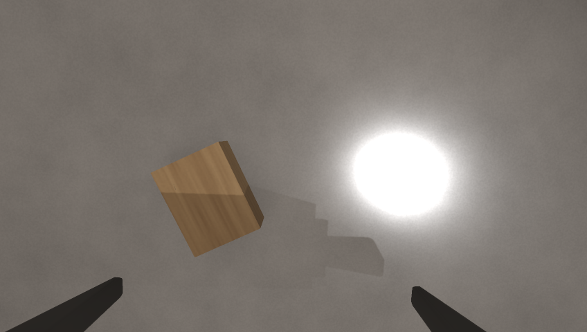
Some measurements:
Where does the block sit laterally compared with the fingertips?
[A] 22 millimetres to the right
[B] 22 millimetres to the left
B
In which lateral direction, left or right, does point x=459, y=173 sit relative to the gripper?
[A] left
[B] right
B
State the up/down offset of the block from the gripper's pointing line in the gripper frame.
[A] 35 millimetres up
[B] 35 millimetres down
A
